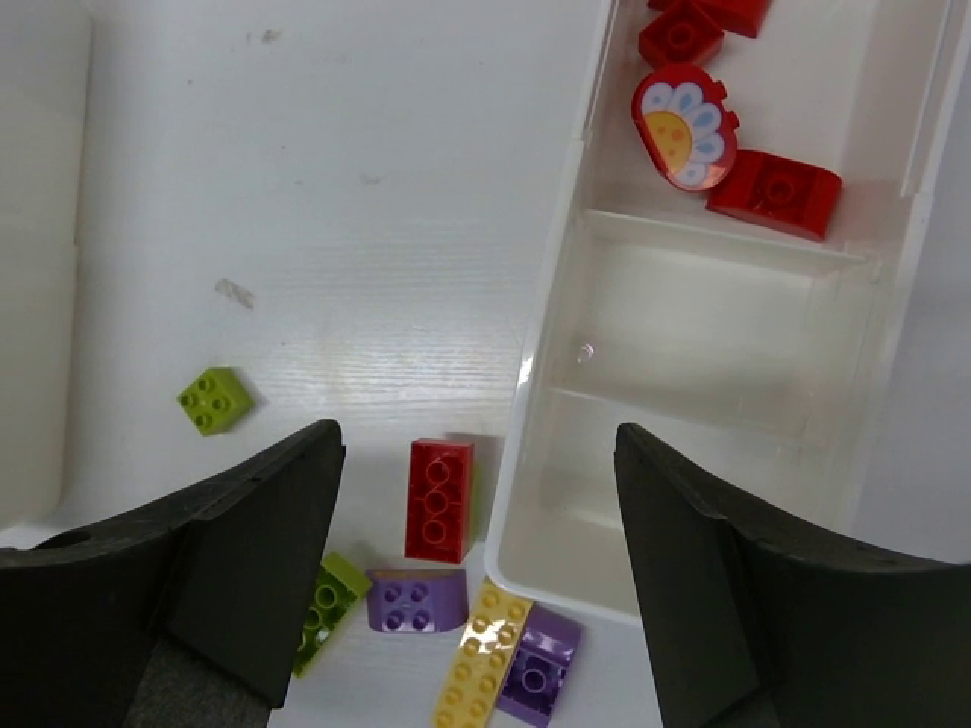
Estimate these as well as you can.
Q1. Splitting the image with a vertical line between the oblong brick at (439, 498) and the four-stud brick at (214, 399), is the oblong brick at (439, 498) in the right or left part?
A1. right

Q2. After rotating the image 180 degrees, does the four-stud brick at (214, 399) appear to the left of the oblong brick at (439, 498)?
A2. no

